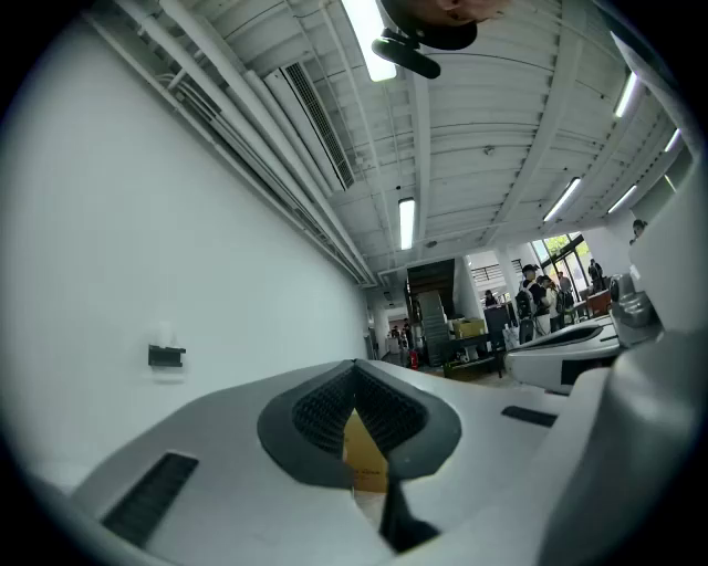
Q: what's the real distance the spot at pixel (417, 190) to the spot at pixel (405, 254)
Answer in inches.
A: It's about 66.0 in.
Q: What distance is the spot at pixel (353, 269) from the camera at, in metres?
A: The spot at pixel (353, 269) sits about 3.494 m away.
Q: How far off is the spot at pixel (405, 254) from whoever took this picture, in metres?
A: Roughly 3.477 m.
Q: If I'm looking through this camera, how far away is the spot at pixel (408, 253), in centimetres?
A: It's roughly 344.0 cm from the lens.
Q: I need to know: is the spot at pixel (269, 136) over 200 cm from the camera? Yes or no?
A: No.
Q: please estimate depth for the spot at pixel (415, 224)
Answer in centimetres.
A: I'd estimate 254.4 cm.
